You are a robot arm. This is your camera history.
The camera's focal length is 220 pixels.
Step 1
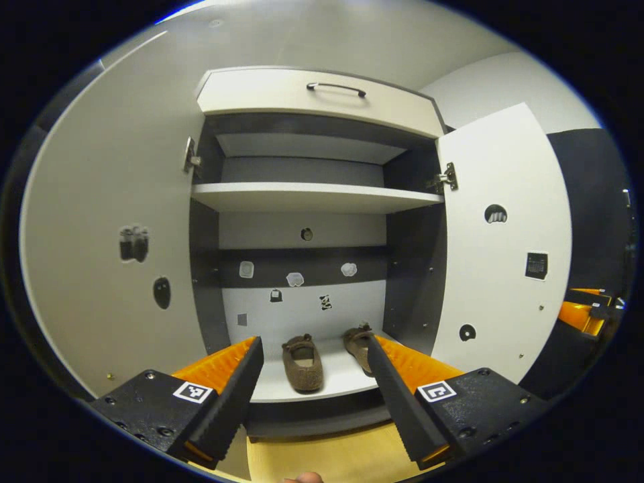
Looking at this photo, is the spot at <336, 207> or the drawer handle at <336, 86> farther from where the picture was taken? The spot at <336, 207>
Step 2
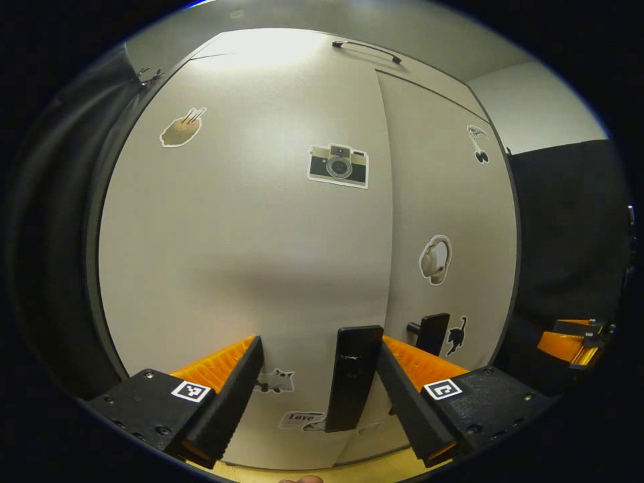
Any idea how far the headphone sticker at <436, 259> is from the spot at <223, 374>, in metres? 0.182m
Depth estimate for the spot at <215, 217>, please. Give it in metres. 0.125m
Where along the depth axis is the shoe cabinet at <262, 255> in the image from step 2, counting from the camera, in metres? 0.131m
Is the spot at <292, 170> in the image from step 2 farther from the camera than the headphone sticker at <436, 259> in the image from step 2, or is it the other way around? The headphone sticker at <436, 259> in the image from step 2
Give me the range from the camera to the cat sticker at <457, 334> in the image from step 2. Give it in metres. 0.175m
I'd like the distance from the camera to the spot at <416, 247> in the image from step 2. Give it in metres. 0.164m
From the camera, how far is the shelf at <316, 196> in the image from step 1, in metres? 0.358m
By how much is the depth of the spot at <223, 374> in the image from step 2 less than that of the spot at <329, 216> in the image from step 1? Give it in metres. 0.510m
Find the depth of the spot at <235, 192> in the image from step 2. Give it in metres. 0.129m
